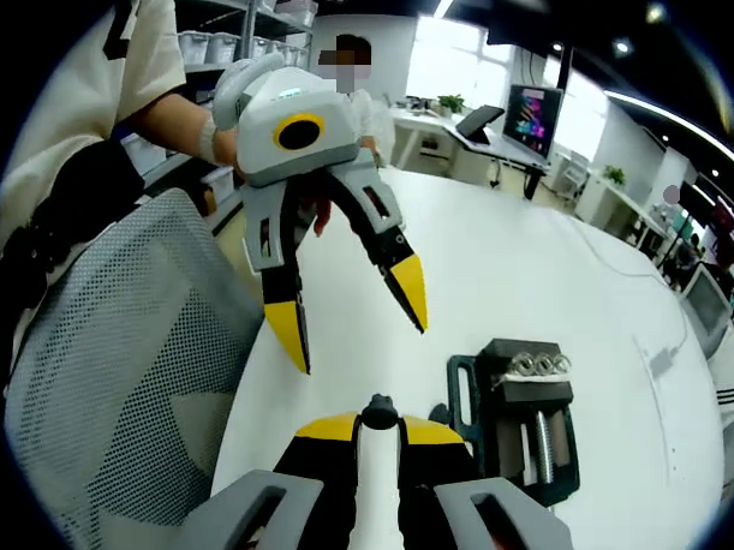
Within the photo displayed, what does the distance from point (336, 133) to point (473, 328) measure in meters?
0.228

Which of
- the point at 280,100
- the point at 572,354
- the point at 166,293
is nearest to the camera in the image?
the point at 280,100

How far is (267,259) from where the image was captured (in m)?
0.151

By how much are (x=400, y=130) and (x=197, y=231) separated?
108.60 inches

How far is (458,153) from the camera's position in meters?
2.542

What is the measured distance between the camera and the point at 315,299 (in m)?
0.267

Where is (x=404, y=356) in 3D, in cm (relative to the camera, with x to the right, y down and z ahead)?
(3.4, 7.4, 22.4)

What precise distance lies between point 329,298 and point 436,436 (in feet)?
0.669

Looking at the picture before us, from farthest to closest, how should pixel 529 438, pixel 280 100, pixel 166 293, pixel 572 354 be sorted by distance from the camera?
pixel 572 354, pixel 166 293, pixel 529 438, pixel 280 100

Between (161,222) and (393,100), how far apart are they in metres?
4.347

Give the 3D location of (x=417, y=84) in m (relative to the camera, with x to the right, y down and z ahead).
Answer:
(0.767, -3.083, 3.200)

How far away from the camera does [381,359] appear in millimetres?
219

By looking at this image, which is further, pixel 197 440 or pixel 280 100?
pixel 197 440

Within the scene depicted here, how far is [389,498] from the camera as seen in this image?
12.9 centimetres

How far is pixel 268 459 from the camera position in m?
0.144

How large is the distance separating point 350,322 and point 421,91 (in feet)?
14.316

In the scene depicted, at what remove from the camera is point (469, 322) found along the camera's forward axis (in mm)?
259

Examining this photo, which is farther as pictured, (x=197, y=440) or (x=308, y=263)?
(x=308, y=263)

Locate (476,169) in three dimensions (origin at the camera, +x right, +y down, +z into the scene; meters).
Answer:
(1.220, -1.214, 2.531)

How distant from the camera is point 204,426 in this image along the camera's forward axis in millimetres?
171

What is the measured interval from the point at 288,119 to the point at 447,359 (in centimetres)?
22.8

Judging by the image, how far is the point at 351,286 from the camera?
0.285 metres

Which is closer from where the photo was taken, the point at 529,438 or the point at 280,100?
the point at 280,100
